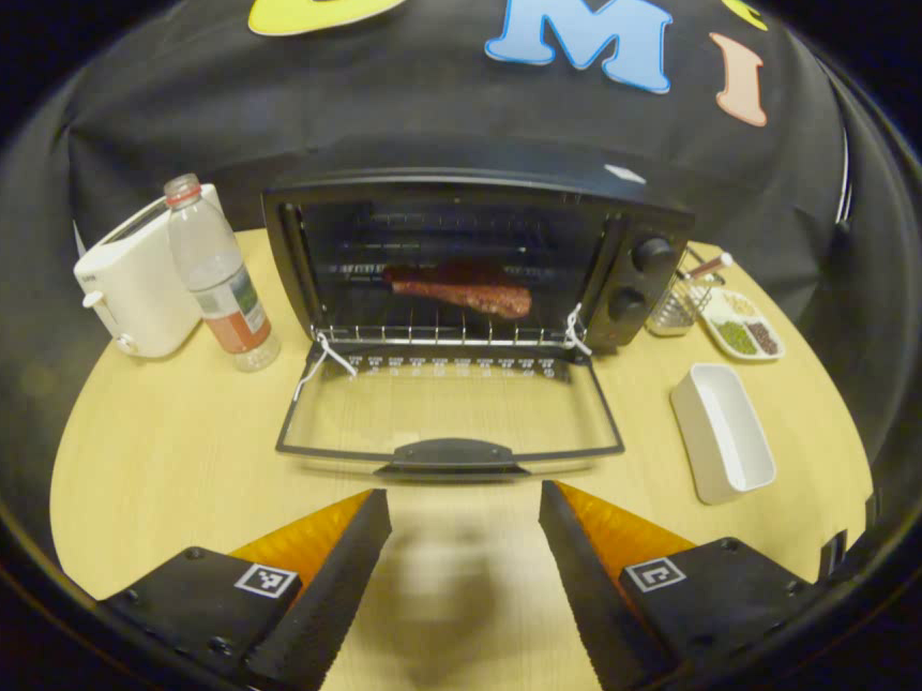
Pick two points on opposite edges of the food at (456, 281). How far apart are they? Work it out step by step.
Real size ≈ 12.9 cm
Opposite edges: (390, 266), (531, 299)
Size in the image = √((531 − 390)² + (299 − 266)²) = 145 px
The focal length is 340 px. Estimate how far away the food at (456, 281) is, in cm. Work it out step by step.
Depth = focal length × real size ÷ size in the image = 340 × 12.9 ÷ 145 = 30.2 cm
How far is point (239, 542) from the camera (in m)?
0.191
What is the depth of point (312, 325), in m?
0.310
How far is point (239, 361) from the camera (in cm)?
30.7
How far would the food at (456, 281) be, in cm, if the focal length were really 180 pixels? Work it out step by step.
Depth = focal length × real size ÷ size in the image = 180 × 12.9 ÷ 145 = 16.0 cm
